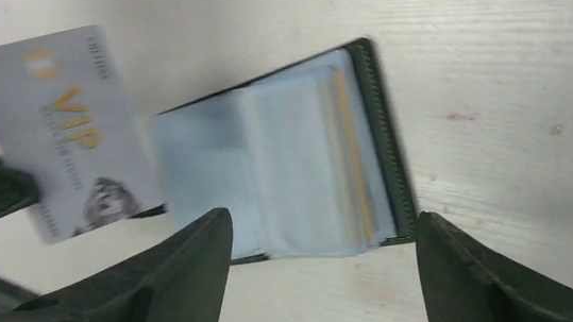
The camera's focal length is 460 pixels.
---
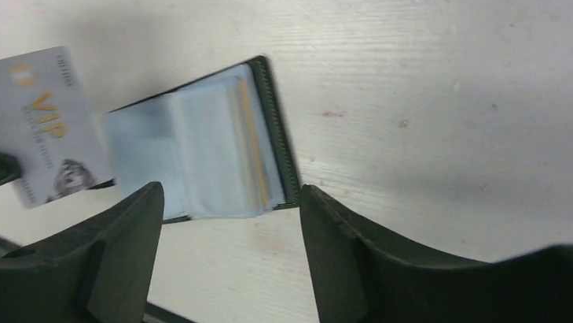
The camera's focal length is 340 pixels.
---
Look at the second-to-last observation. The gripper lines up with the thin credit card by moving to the left.
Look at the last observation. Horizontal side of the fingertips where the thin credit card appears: left
